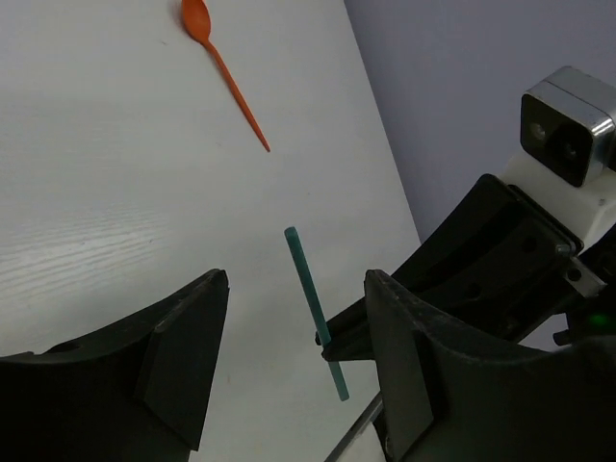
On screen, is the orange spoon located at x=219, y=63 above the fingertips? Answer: yes
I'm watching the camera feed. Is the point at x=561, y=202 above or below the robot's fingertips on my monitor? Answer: above
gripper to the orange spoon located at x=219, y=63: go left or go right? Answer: left
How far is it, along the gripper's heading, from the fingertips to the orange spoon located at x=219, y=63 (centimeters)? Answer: 31.7
